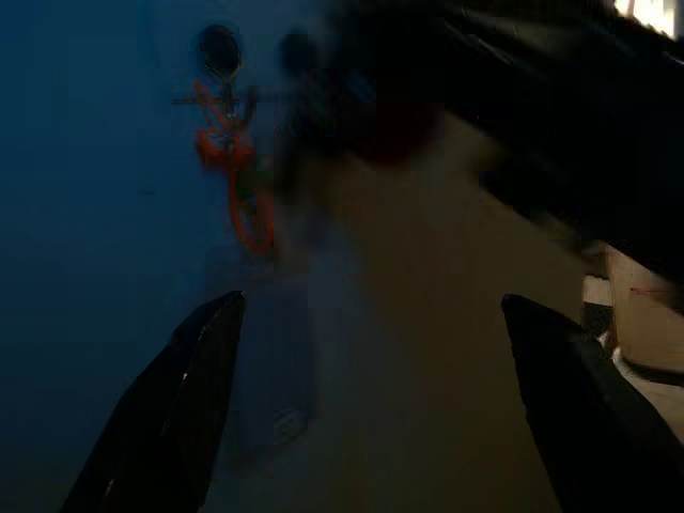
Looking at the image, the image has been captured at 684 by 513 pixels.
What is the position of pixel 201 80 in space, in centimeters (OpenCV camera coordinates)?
(-5.6, -6.7, 16.7)

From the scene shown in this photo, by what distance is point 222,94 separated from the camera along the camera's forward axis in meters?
0.172

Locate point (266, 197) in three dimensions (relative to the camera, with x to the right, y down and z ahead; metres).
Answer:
(-0.034, -0.025, 0.187)

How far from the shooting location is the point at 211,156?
0.172 meters

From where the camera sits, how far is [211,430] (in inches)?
3.28

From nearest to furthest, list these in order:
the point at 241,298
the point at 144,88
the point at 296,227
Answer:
the point at 241,298 < the point at 144,88 < the point at 296,227

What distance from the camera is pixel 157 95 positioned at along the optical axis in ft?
0.518

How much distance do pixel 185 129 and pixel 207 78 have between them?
2.2 cm

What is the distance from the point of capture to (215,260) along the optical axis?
0.177 m

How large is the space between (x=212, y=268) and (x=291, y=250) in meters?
0.036

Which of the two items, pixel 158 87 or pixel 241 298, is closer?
pixel 241 298

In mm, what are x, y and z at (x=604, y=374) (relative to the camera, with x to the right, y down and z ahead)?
(44, 20, 73)

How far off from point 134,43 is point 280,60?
2.25 inches

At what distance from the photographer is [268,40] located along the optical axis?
0.592ft

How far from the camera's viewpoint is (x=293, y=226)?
7.69 inches

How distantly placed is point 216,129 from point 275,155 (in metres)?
0.026

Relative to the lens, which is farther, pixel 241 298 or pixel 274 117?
pixel 274 117

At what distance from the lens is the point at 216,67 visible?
170 millimetres

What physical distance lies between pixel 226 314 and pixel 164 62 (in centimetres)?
11.1

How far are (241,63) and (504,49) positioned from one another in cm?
11.3

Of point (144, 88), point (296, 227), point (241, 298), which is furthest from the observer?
point (296, 227)

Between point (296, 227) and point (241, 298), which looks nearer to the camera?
point (241, 298)

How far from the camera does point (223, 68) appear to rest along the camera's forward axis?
0.563ft
